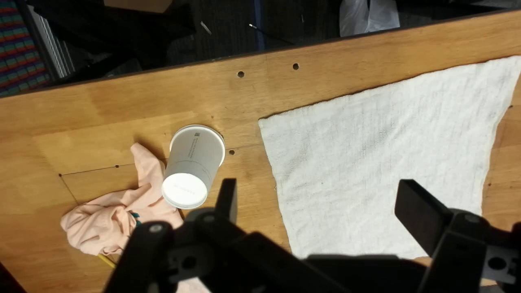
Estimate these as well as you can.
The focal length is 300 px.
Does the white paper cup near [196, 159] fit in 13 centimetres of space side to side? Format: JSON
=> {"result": true}
